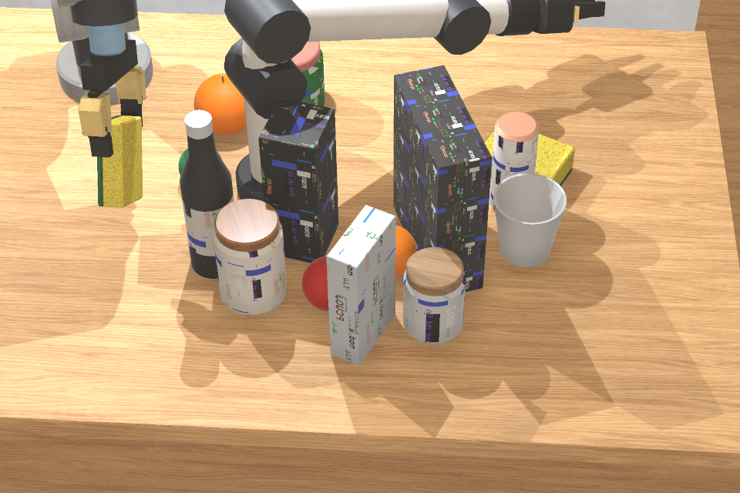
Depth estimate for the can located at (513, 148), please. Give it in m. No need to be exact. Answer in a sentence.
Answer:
In camera coordinates, the can located at (513, 148) has a depth of 1.8m.
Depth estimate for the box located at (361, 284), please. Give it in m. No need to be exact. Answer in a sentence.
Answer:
In camera coordinates, the box located at (361, 284) has a depth of 1.6m.
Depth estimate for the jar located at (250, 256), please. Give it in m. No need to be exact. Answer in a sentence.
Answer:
In camera coordinates, the jar located at (250, 256) has a depth of 1.7m.
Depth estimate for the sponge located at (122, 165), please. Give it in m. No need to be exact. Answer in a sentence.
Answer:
In camera coordinates, the sponge located at (122, 165) has a depth of 1.7m.
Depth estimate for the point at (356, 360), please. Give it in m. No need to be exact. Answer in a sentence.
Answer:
In camera coordinates, the point at (356, 360) has a depth of 1.7m.
